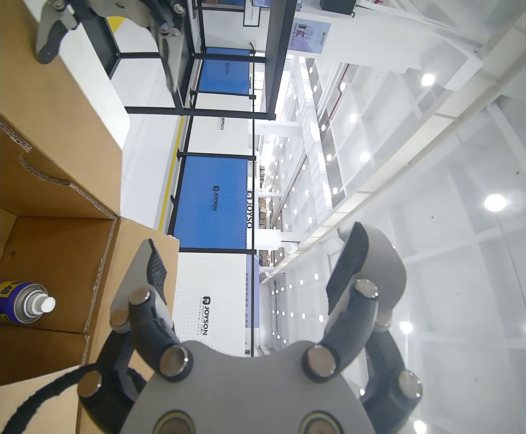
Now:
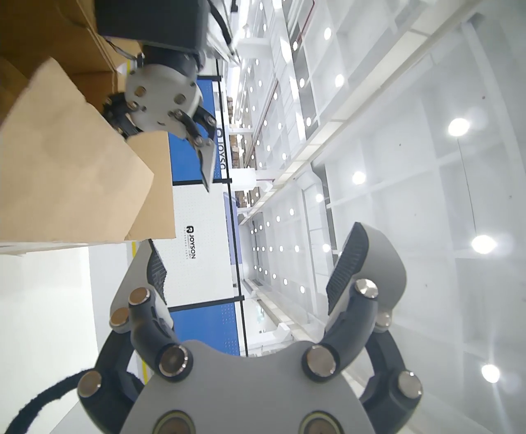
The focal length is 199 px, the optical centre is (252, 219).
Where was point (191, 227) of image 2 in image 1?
[208, 298]
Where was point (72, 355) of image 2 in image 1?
out of view
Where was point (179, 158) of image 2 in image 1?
[206, 225]
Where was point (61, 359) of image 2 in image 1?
out of view
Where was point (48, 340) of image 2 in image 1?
out of view
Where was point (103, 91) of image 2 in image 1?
[87, 249]
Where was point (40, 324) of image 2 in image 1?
out of view
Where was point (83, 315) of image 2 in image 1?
out of view
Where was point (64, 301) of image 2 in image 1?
out of view
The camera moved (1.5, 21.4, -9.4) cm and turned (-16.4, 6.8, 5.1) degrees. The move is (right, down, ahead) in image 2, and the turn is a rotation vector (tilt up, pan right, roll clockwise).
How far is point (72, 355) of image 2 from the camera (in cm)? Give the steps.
Same point in image 1: out of view, so can't triangulate
Depth by eye ≈ 38.4 cm
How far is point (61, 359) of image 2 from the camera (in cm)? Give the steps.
Same point in image 1: out of view, so can't triangulate
Depth by eye ≈ 35.2 cm
